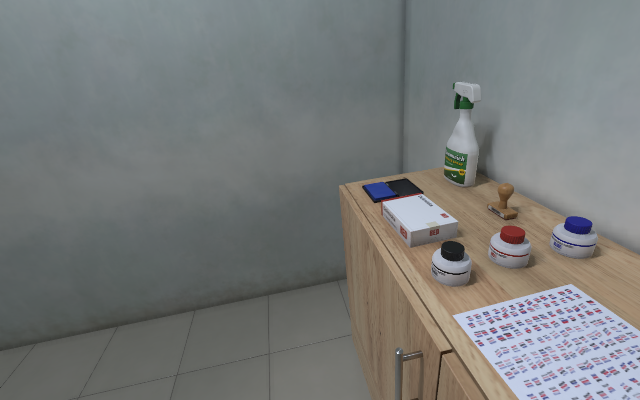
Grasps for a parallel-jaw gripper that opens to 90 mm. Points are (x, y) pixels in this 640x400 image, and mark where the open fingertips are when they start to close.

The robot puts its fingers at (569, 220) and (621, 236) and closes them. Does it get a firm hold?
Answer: No

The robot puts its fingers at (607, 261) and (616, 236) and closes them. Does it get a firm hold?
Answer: No

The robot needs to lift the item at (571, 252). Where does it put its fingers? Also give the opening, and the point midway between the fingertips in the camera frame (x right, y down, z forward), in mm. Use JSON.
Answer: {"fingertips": [[546, 231], [604, 242]], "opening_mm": 79, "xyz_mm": [457, 66, 521]}

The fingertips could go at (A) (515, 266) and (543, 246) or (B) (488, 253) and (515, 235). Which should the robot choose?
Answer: B

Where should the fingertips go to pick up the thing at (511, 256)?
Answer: [[483, 242], [537, 252]]

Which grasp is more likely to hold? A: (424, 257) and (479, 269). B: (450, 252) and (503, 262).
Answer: A

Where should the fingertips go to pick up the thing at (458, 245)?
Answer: [[425, 258], [478, 268]]

